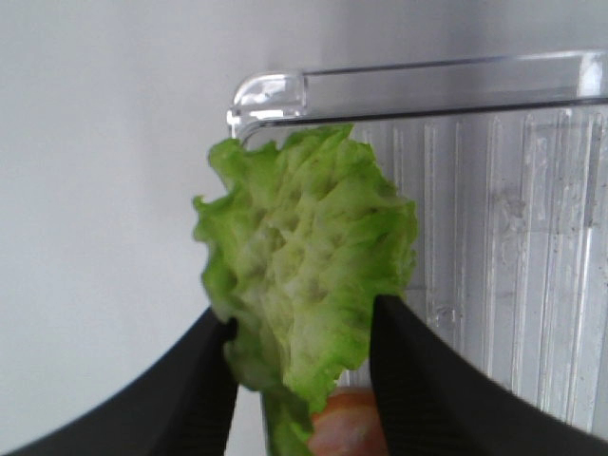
Query: The surface at (492, 14) or the surface at (597, 354): which one is farther away from the camera?
Result: Probably the surface at (597, 354).
Query: Tell me whether the surface at (402, 86) is closer to the camera than the surface at (16, 409).
Result: yes
Query: Identify the one closer to the camera: the surface at (494, 206) or the surface at (278, 175).
Result: The surface at (278, 175), I think.
Query: Distance of the surface at (573, 194) from the lens? Report lengths in cm.
Result: Depth: 16.9 centimeters.
